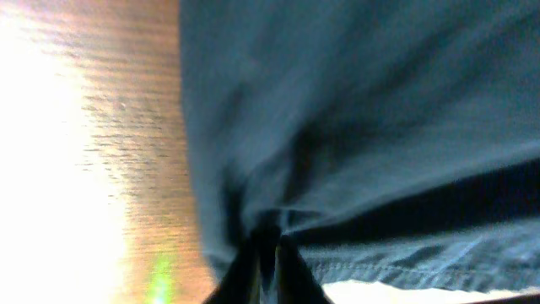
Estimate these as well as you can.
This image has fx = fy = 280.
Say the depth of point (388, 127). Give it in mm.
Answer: about 84 millimetres
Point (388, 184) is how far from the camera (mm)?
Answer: about 103 millimetres
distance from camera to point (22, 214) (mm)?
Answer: about 76 millimetres
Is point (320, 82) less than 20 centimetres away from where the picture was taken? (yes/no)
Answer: yes
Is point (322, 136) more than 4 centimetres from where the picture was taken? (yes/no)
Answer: yes
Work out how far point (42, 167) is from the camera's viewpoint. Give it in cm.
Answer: about 6.5 centimetres
